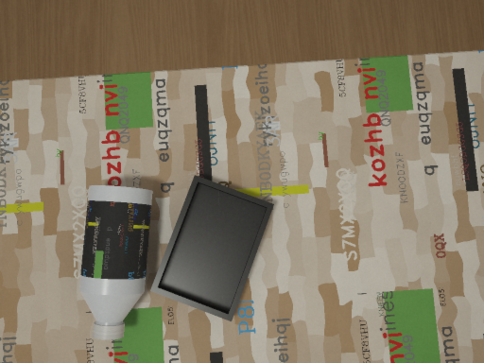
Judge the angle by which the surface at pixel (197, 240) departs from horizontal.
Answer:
About 0°.
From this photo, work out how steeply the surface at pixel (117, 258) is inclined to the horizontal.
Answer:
About 19°.
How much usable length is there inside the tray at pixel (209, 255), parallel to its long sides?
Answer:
About 117 millimeters.
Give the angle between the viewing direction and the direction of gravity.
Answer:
About 6°.
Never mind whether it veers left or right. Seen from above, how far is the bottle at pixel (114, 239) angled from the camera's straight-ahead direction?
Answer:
About 3°.
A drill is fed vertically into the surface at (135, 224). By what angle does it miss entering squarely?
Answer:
About 47°.
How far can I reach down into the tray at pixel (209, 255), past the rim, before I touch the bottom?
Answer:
About 15 millimeters.
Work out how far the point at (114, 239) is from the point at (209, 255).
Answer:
About 105 millimeters.
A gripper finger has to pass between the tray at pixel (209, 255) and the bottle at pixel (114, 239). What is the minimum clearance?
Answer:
About 6 millimeters.
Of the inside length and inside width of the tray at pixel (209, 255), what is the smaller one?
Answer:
About 78 millimeters.
